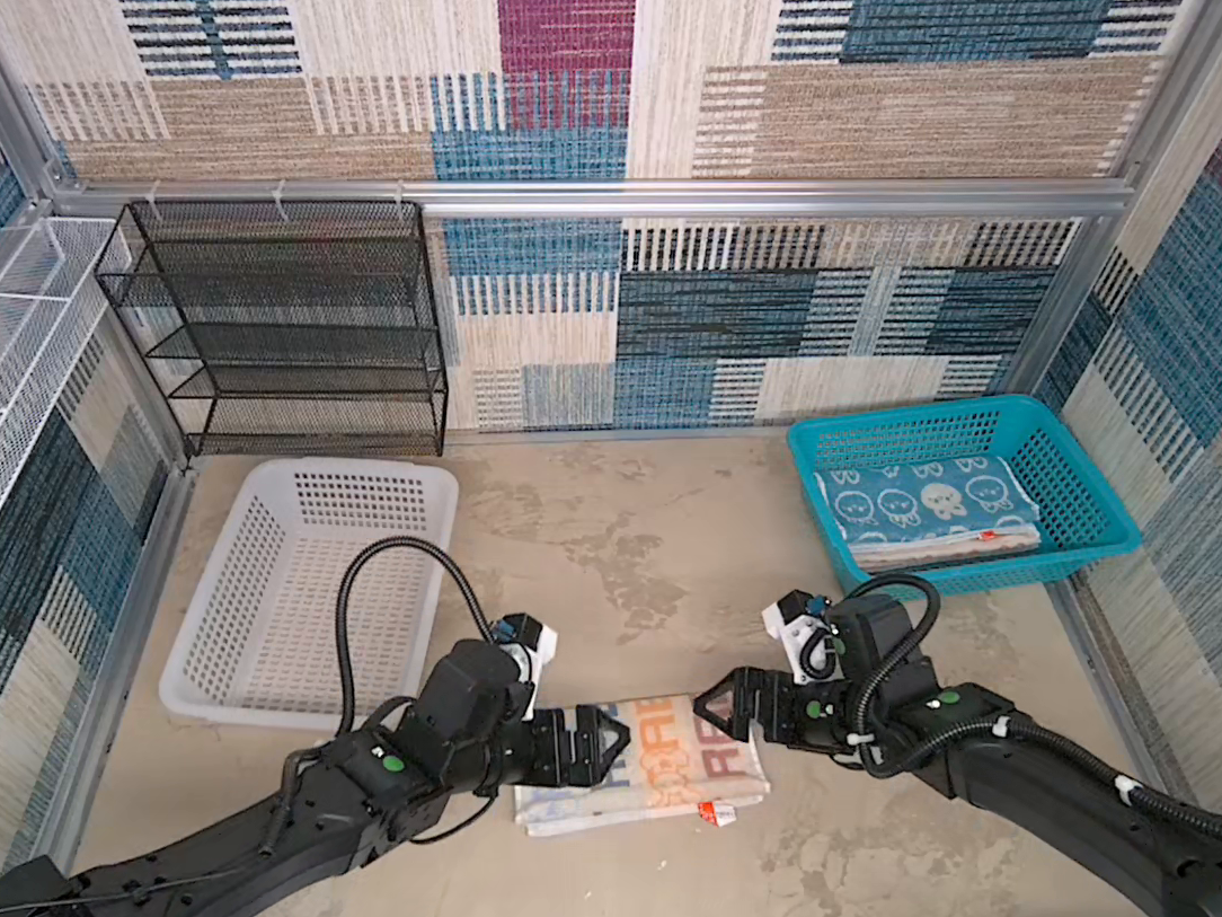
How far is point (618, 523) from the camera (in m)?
1.134
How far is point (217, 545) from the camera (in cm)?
98.7
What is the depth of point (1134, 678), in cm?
99.2
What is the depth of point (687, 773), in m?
0.895
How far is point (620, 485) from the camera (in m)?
1.180
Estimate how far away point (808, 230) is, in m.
1.027
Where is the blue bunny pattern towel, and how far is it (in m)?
(940, 507), 1.099 m
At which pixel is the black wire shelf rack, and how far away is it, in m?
(268, 326), 1.119 m
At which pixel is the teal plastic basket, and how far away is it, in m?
(1081, 520), 1.043 m
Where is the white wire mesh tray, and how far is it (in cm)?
(32, 326), 87.1 cm
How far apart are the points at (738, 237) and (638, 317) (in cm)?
16.2
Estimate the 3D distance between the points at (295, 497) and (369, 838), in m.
0.598
